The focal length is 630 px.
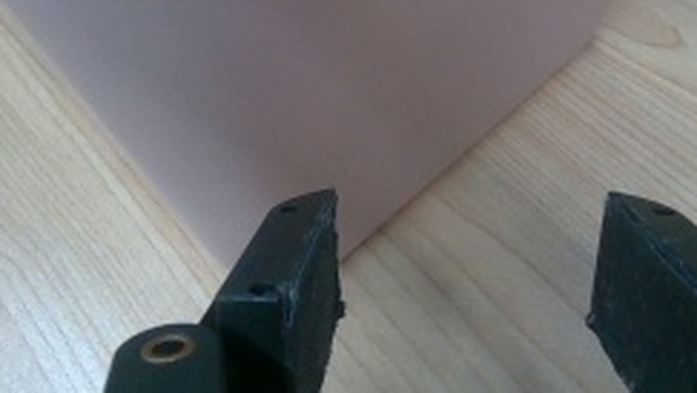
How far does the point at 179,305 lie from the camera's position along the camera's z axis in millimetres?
177

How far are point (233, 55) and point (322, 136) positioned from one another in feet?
0.10

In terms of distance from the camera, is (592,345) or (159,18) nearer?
(159,18)

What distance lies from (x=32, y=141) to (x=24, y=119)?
0.01 metres

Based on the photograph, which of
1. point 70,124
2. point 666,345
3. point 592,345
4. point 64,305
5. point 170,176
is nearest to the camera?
point 666,345

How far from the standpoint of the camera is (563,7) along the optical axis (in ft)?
0.56

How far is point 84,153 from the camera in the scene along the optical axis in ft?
0.68

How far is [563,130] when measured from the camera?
0.626 ft

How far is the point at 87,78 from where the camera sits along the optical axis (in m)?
0.10

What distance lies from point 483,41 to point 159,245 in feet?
0.35

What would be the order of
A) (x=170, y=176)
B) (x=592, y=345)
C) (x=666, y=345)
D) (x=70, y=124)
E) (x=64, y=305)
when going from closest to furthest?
(x=666, y=345)
(x=170, y=176)
(x=592, y=345)
(x=64, y=305)
(x=70, y=124)

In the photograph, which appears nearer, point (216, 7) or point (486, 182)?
point (216, 7)

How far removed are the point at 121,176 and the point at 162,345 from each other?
0.459ft

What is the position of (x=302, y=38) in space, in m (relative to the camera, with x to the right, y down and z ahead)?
(-0.007, -0.026, 0.106)

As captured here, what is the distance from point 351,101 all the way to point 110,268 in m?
0.10

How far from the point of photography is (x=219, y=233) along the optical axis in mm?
148

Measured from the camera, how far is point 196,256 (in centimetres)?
18.4

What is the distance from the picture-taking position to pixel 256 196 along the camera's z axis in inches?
5.07

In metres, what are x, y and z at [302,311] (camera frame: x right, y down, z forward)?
(-0.006, 0.014, 0.078)

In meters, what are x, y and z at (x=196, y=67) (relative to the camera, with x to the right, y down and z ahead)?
(-0.023, -0.020, 0.098)

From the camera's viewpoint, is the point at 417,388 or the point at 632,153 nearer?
the point at 417,388

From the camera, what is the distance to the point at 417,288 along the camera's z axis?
0.17 meters

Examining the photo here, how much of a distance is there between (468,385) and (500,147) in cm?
7.4
